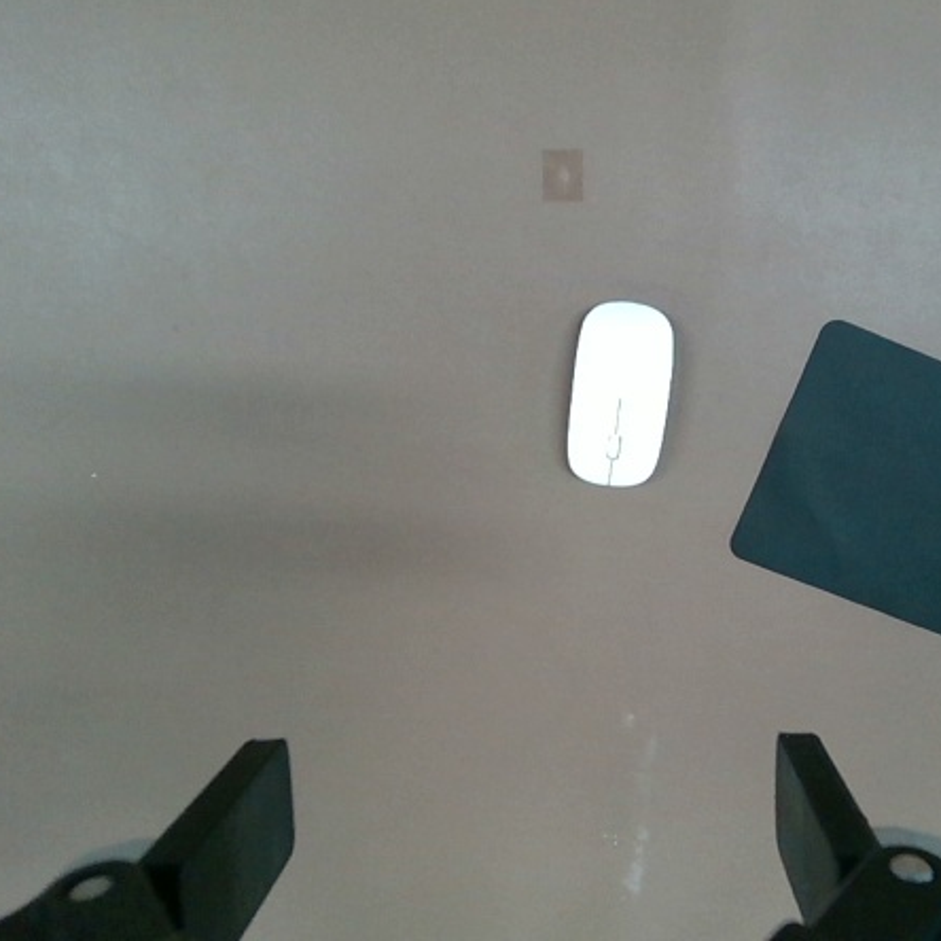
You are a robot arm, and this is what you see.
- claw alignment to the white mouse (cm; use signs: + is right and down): (3, -8)
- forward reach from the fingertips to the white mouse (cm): 33
